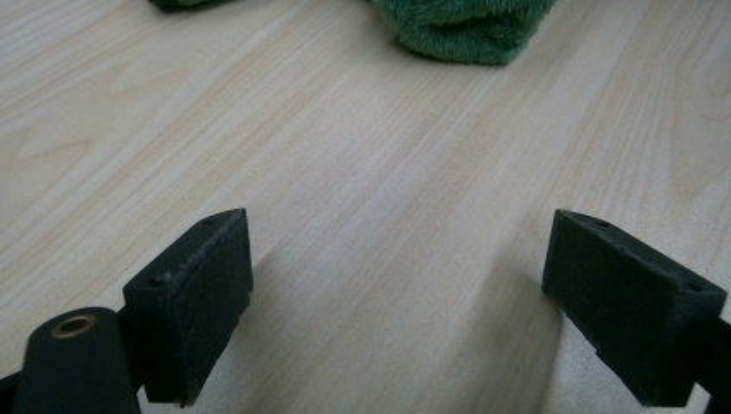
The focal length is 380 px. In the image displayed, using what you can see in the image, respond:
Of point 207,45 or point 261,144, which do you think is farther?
point 207,45

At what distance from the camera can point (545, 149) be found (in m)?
0.12

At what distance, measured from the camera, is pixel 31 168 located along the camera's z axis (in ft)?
0.40

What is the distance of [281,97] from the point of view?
0.444ft

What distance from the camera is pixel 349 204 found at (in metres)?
0.12

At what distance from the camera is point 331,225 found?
4.39 inches

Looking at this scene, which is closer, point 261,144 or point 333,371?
point 333,371

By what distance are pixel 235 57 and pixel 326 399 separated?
125 mm

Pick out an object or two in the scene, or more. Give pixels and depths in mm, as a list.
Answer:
- cloth [466, 30]: 134 mm

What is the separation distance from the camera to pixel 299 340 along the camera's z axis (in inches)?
3.78

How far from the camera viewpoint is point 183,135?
0.418 feet

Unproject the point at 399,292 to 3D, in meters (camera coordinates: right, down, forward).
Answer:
(0.009, 0.023, 0.102)

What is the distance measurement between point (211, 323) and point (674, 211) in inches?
5.23

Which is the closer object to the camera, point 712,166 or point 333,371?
point 333,371

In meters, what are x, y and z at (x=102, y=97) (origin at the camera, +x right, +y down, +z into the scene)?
(-0.096, -0.040, 0.135)

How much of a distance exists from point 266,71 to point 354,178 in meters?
0.06

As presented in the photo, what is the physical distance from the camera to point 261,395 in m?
0.09

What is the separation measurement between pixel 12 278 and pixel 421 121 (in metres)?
0.13
